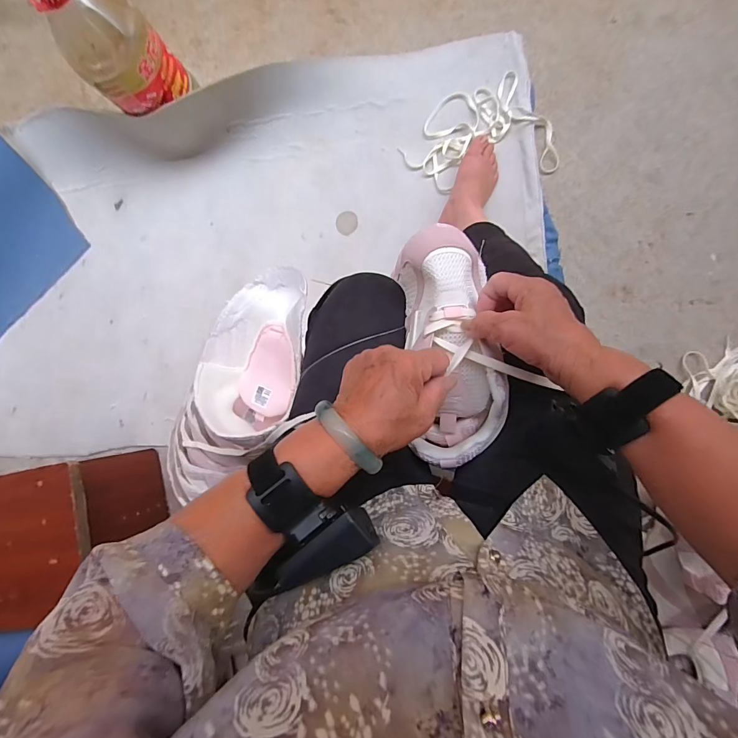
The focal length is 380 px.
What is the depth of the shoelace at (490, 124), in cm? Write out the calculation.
Opposite edges: (411, 170), (546, 118)
True size ≈ 28.5 cm
Size in the image = √((546 − 411)² + (170 − 118)²) = 145 px
Depth = focal length × true size ÷ size in the image = 380 × 28.5 ÷ 145 = 74.7 cm
